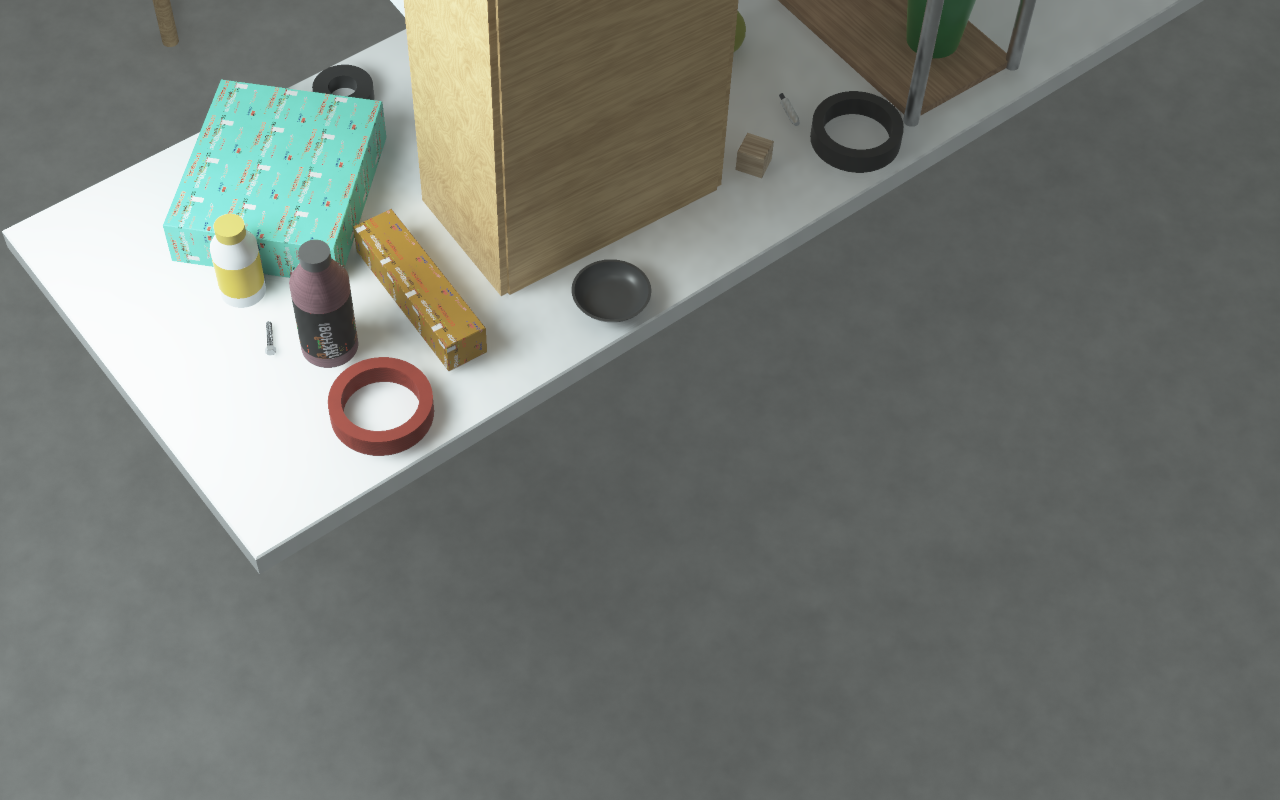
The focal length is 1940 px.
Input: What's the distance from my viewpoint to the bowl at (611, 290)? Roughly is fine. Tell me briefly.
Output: 2.0 m.
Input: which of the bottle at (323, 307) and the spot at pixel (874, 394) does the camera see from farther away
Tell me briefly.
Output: The spot at pixel (874, 394) is more distant.
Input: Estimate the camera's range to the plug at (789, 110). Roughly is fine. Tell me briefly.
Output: 2.1 m, roughly.
